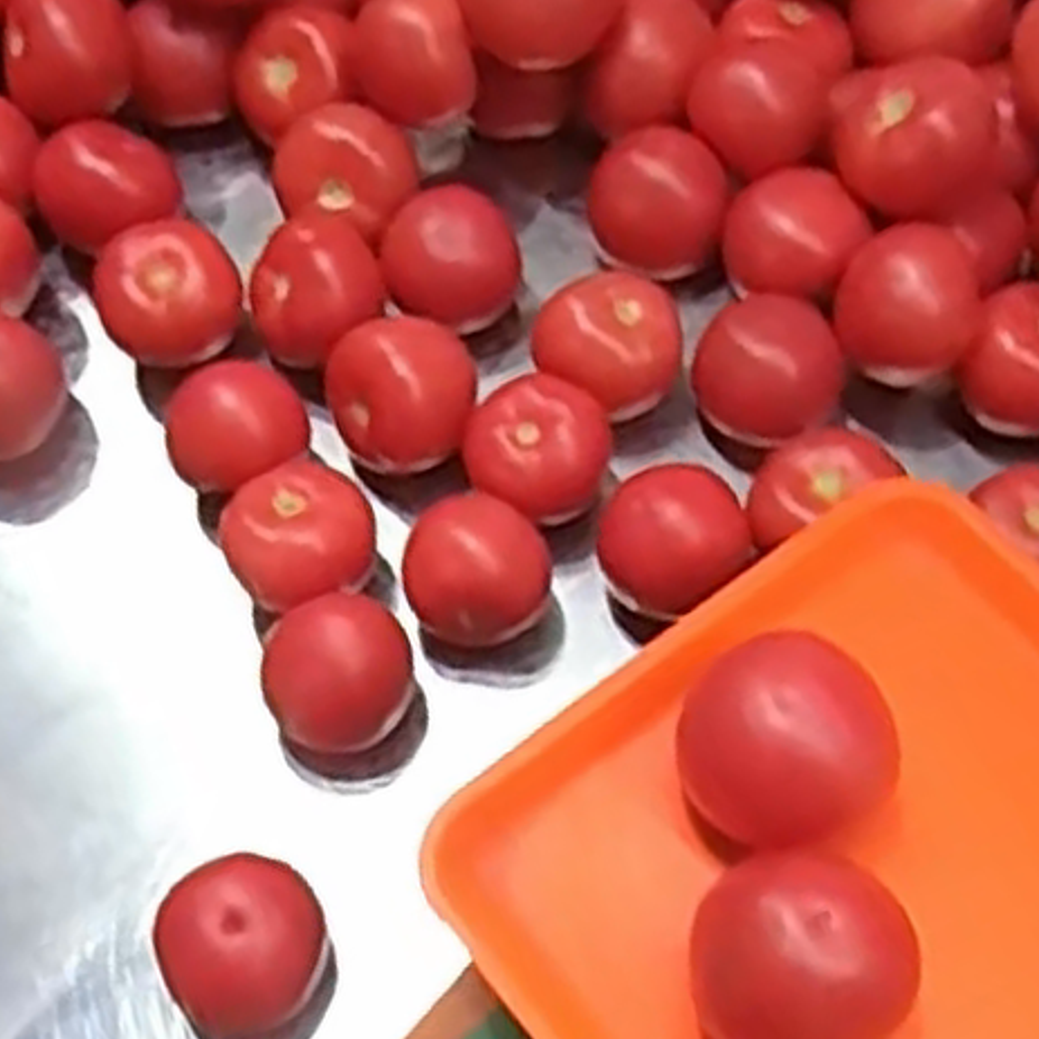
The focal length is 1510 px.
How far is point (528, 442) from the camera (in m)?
0.623
